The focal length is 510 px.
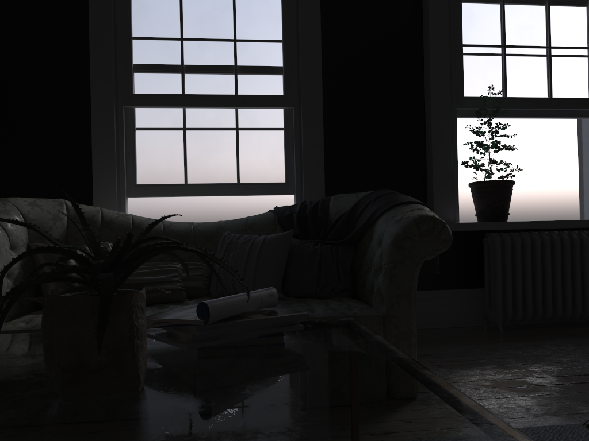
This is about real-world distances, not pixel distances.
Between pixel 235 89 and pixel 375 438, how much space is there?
12.4 feet

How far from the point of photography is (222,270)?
10.7ft

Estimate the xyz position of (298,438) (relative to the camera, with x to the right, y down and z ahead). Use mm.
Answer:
(6, 300, 734)

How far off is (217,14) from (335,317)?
9.22 ft

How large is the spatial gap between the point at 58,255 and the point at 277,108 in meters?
2.09

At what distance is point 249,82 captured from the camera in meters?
4.20

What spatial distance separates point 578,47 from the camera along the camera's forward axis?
4553 millimetres

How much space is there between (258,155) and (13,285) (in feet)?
6.92

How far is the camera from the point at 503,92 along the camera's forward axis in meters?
4.20

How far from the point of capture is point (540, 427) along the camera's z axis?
7.13 feet

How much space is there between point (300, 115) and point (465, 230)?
1.66 meters

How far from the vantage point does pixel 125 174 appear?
405cm

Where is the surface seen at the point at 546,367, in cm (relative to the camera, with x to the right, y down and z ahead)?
(154, 84, 312)

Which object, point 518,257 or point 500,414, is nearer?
point 500,414

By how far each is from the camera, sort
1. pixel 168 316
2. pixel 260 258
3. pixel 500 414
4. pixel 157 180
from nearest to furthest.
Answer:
pixel 168 316
pixel 500 414
pixel 260 258
pixel 157 180

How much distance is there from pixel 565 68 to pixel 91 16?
13.3 feet

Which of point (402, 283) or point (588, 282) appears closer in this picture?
point (402, 283)

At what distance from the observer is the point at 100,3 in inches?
157

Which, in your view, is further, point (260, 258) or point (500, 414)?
point (260, 258)

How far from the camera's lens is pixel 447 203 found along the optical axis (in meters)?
4.34

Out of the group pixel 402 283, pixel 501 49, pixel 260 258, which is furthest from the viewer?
pixel 501 49

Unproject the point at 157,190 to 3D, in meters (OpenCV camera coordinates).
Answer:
(-1.10, -0.32, 4.12)

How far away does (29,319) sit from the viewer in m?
2.65
